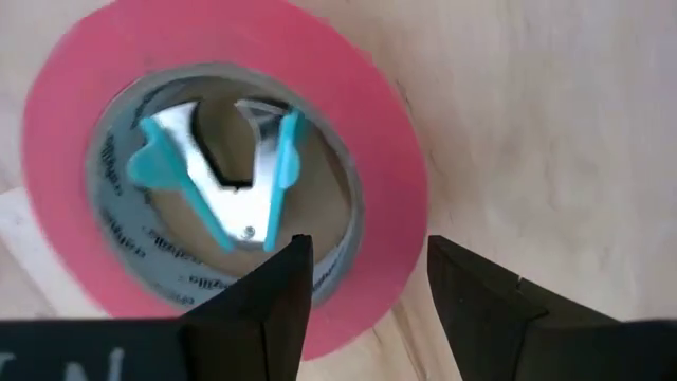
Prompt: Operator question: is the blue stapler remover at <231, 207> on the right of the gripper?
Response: No.

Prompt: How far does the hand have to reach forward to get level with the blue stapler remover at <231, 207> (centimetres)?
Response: 0.7cm.

